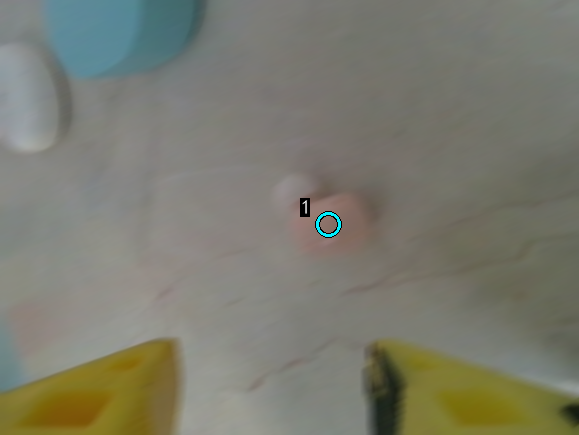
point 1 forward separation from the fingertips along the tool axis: 0.03 m.
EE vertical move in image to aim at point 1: Up.
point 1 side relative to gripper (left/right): Right.
